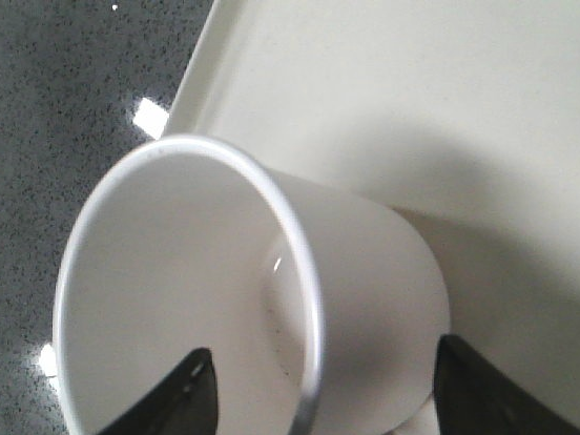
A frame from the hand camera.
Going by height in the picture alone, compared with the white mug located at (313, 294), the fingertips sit lower.
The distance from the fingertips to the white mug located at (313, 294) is 26 mm.
